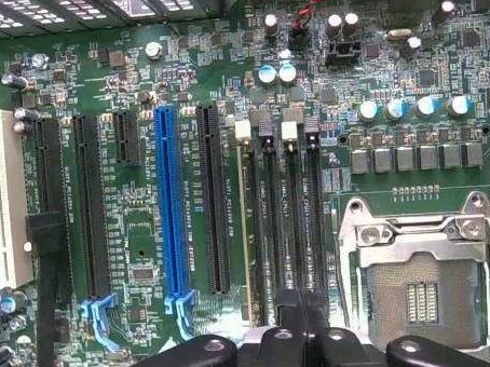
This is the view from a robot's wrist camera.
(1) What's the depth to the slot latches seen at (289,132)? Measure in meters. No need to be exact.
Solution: 0.18 m
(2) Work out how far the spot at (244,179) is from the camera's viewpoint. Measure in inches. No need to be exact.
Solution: 8 in
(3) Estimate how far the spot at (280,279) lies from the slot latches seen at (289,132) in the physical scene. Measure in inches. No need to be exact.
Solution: 3 in
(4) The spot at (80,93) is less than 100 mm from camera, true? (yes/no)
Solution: No
